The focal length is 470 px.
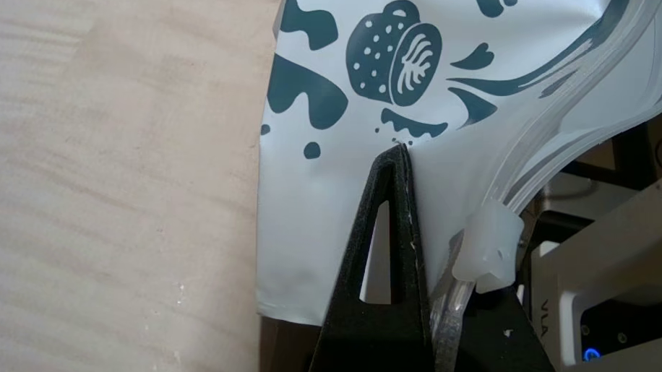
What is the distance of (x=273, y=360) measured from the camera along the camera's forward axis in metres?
0.203

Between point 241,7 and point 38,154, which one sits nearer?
point 38,154

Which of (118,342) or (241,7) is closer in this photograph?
(118,342)

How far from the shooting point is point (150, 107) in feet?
0.790

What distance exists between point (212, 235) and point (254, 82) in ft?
0.297

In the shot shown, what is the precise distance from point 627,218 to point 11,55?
38.9 centimetres

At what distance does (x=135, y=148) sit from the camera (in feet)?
0.751

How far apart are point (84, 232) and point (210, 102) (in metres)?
0.087

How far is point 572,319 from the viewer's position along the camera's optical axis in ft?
1.257

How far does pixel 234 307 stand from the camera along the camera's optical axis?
206 millimetres

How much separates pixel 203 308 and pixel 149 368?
29 mm

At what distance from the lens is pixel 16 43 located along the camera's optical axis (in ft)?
0.805

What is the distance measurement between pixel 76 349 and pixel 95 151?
8.8 centimetres

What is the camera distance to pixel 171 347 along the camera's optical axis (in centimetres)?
19.2

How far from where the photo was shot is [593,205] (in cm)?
47.5

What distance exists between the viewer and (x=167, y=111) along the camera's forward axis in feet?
0.791

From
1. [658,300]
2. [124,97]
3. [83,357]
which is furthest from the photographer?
[658,300]

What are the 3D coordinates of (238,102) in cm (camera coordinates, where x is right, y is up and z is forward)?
(-4.8, 4.4, 25.1)

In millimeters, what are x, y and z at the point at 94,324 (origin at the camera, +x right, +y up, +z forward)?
(-92, -54, 191)

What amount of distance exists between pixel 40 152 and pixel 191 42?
0.095m

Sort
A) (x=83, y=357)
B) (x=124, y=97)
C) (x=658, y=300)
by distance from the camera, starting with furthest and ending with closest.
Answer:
1. (x=658, y=300)
2. (x=124, y=97)
3. (x=83, y=357)

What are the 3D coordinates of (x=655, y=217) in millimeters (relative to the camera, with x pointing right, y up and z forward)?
(213, -21, 291)

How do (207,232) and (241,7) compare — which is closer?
(207,232)
